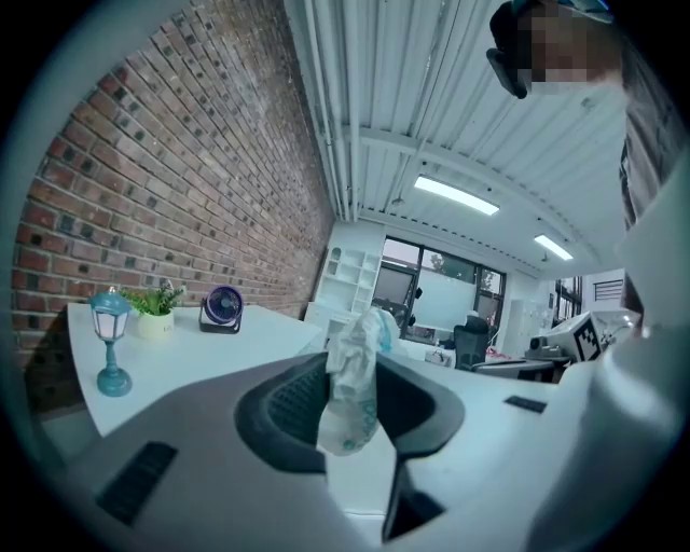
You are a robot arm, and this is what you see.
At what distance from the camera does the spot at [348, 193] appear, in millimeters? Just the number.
2398
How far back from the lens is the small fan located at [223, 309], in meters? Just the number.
0.531
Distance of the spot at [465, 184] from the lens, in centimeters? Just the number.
183.0
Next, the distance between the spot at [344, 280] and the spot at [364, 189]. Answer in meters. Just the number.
1.694
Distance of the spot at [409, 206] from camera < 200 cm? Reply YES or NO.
NO
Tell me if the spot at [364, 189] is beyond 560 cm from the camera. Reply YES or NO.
NO
